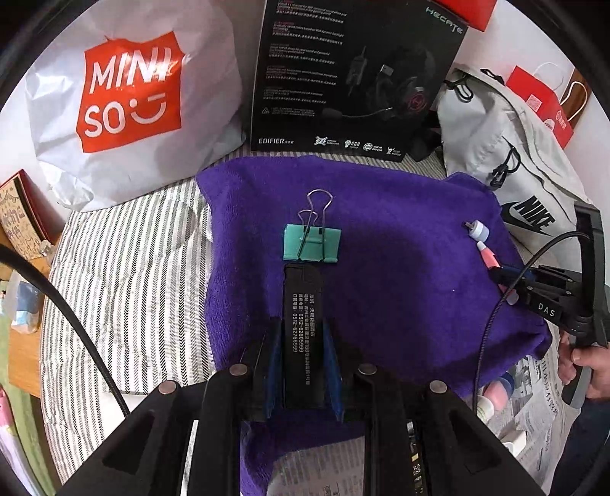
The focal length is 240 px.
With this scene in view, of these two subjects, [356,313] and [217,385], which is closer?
[217,385]

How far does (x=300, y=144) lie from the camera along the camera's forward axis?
247 millimetres

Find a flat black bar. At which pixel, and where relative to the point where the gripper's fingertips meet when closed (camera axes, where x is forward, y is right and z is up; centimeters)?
(301, 324), offset (-1.4, 0.0, 0.4)

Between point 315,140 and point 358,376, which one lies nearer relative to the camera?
point 358,376

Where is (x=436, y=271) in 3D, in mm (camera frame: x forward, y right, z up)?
(200, 131, -6)

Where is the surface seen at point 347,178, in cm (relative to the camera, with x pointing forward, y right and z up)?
(20.6, 4.3, 8.1)

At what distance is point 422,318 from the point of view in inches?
6.82

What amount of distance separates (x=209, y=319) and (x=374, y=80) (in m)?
0.263

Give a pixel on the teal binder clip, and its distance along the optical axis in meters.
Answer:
[312, 243], 0.174 meters

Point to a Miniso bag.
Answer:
(130,103)

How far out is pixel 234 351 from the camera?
0.113 m

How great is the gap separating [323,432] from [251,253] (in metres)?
0.129

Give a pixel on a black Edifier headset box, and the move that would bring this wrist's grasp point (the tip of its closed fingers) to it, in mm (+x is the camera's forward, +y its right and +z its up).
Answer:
[343,76], offset (44, 43, 223)

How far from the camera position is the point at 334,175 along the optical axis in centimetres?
20.2

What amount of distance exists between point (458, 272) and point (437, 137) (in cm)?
26.1

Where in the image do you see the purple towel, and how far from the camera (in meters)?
[381,237], 0.207 meters

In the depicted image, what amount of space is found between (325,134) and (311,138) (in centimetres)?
1.7

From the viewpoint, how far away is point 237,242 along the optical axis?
0.150m

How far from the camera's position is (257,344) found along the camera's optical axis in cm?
9.6

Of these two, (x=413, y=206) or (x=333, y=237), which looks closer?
(x=333, y=237)

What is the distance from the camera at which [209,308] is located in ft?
0.403

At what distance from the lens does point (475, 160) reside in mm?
228
